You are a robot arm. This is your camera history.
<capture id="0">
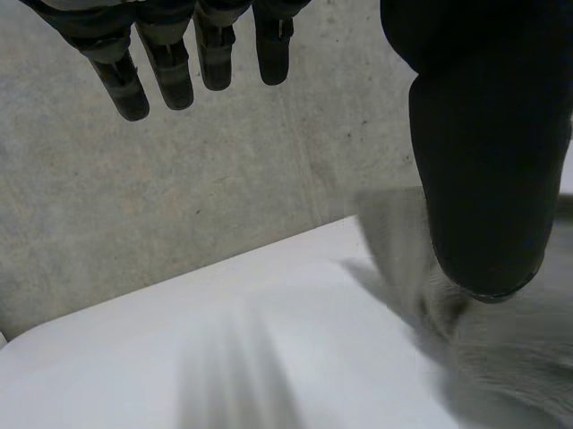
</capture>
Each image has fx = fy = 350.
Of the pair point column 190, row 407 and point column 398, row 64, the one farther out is point column 398, row 64.
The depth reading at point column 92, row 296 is 60 cm.
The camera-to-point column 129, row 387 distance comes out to 36 cm.
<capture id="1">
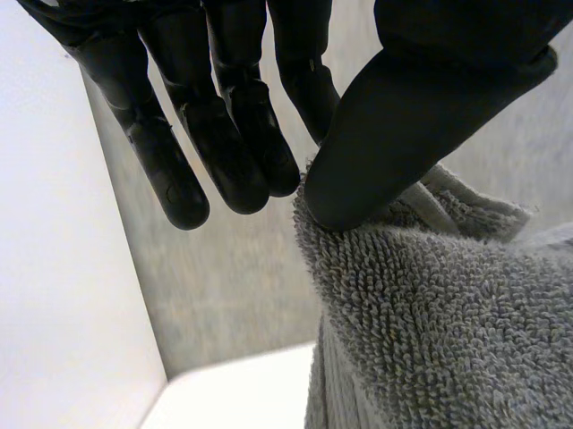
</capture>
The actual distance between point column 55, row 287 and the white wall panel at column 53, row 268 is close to 3 cm.
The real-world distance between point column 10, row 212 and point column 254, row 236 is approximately 40 cm.
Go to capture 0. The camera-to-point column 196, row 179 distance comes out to 61 cm.
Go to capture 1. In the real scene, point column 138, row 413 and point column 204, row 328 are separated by 19 cm, point to point.
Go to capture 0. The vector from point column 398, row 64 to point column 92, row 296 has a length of 69 cm.
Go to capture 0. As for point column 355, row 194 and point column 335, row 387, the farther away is point column 355, row 194.
